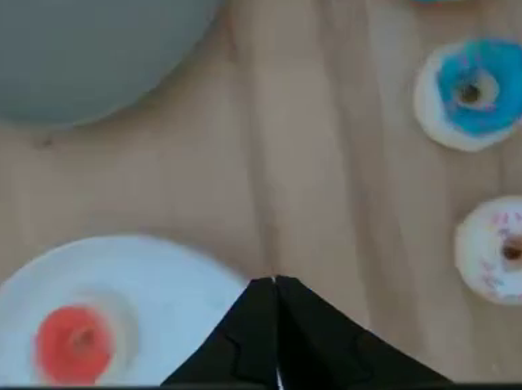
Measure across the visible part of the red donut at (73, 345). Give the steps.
True span ≈ 4.1 cm
Edge pixels: (37, 345), (111, 345)
Apparent span = 111 - 37 = 74 px
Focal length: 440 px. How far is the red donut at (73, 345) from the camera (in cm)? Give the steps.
Depth = focal length × true span / apparent span = 440 × 4.1 / 74 = 24.4 cm
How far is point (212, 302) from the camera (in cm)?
23.2
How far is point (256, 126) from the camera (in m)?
0.237
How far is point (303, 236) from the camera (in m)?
0.233
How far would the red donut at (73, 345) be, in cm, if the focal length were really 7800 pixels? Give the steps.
Depth = focal length × true span / apparent span = 7800 × 4.1 / 74 = 432.2 cm
